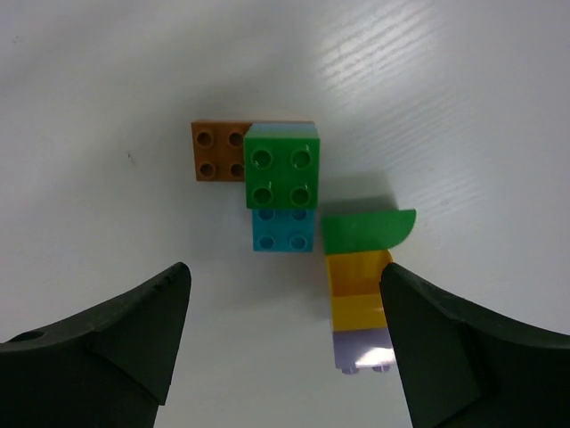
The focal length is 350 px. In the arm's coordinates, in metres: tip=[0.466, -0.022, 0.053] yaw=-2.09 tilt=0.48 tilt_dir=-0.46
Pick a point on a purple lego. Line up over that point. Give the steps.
Purple lego: at (359, 348)
Going straight down, the gripper lands at: (287, 238)
Offset right in the image ≈ 0.037 m
Offset up in the image ≈ -0.050 m
Image right, in the arm's axes = (cos(yaw), sin(yaw)) = (cos(-2.09), sin(-2.09)) = (-0.496, -0.868)
Image up, in the arm's axes = (-sin(yaw), cos(yaw)) = (0.868, -0.496)
Move = offset right × image right + offset up × image up = 0.037 × (-0.496, -0.868) + (-0.050) × (0.868, -0.496) = (-0.062, -0.007) m
Target = tip + move = (0.466, -0.022) + (-0.062, -0.007) = (0.404, -0.029) m
Length of the move = √((-0.062)² + (-0.007)²) = 0.062 m
Lined up before moving (within 0.02 m)? 0.062 ≥ 0.02, so no
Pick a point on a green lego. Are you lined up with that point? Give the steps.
Green lego: at (365, 231)
Going straight down, the gripper lands at: (287, 238)
Offset right in the image ≈ 0.042 m
Offset up in the image ≈ 0.000 m
Image right, in the arm's axes = (cos(yaw), sin(yaw)) = (cos(-2.09), sin(-2.09)) = (-0.496, -0.868)
Image up, in the arm's axes = (-sin(yaw), cos(yaw)) = (0.868, -0.496)
Move = offset right × image right + offset up × image up = 0.042 × (-0.496, -0.868) + 0.000 × (0.868, -0.496) = (-0.021, -0.036) m
Target = tip + move = (0.466, -0.022) + (-0.021, -0.036) = (0.445, -0.058) m
Length of the move = √((-0.021)² + (-0.036)²) = 0.042 m
Lined up (within 0.02 m)? 0.042 ≥ 0.02, so no
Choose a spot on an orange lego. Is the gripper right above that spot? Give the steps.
Orange lego: at (216, 140)
Going straight down, the gripper lands at: (287, 238)
Offset right in the image ≈ -0.037 m
Offset up in the image ≈ 0.047 m
Image right, in the arm's axes = (cos(yaw), sin(yaw)) = (cos(-2.09), sin(-2.09)) = (-0.496, -0.868)
Image up, in the arm's axes = (-sin(yaw), cos(yaw)) = (0.868, -0.496)
Move = offset right × image right + offset up × image up = -0.037 × (-0.496, -0.868) + 0.047 × (0.868, -0.496) = (0.059, 0.009) m
Target = tip + move = (0.466, -0.022) + (0.059, 0.009) = (0.525, -0.013) m
Length of the move = √(0.059² + 0.009²) = 0.060 m
Lined up (within 0.02 m)? 0.060 ≥ 0.02, so no
